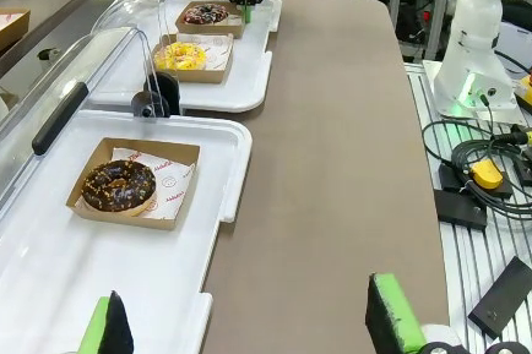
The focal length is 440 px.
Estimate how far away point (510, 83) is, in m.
0.84
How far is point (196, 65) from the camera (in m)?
0.75
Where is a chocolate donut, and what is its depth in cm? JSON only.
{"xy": [119, 186], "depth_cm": 53.9}
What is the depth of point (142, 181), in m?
0.55
